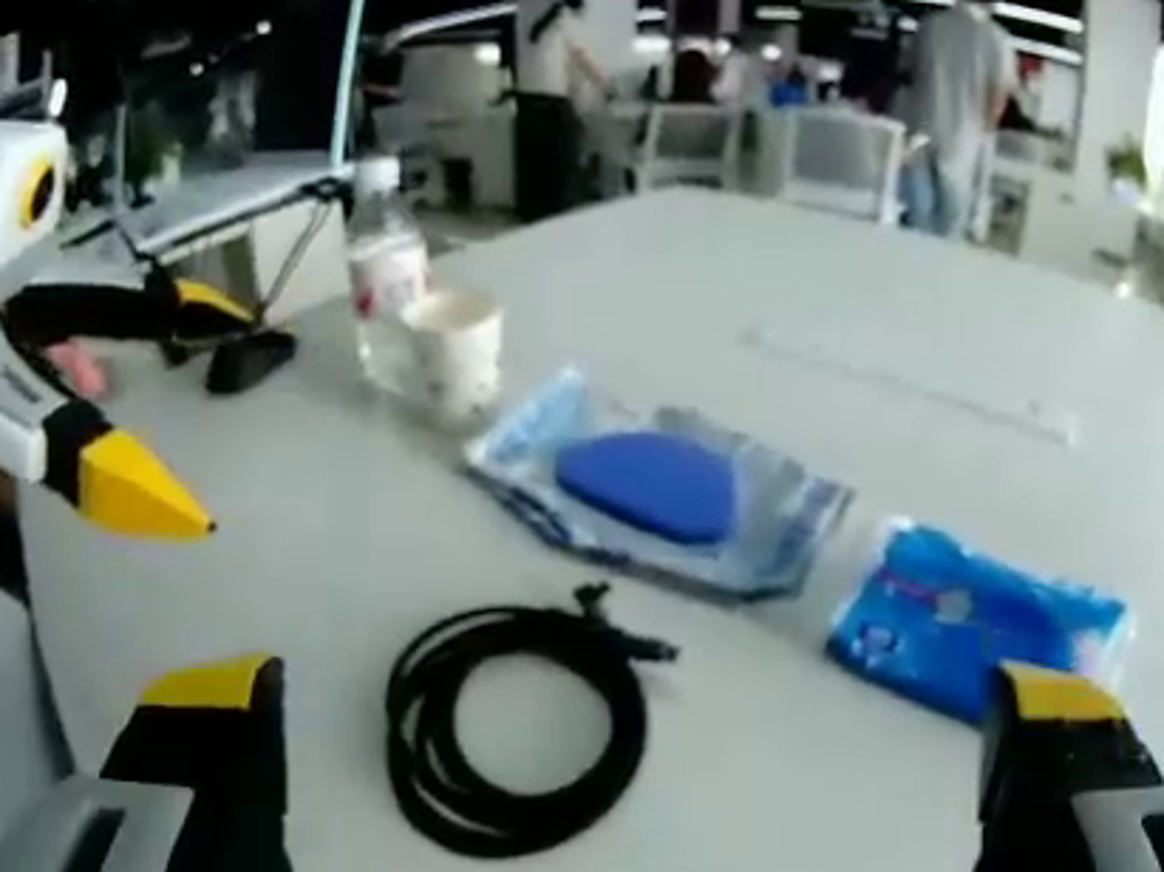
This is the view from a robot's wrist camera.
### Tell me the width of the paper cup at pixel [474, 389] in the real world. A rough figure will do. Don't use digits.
six centimetres

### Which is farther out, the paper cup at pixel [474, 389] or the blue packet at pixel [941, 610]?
the paper cup

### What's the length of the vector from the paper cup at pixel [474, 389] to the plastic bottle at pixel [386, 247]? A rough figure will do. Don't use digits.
twelve centimetres

